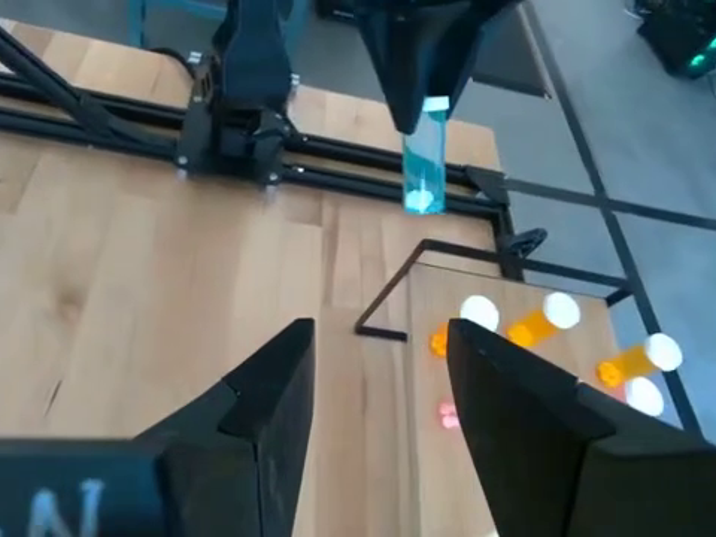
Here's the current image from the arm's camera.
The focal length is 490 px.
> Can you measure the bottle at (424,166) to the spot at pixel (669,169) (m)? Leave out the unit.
2.81
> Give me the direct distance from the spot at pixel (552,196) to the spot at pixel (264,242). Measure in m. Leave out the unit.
1.88
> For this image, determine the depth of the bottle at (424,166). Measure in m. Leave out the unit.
0.27
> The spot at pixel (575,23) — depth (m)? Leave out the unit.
3.16
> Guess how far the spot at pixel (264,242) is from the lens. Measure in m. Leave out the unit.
0.56
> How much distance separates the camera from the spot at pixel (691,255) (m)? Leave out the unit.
2.22
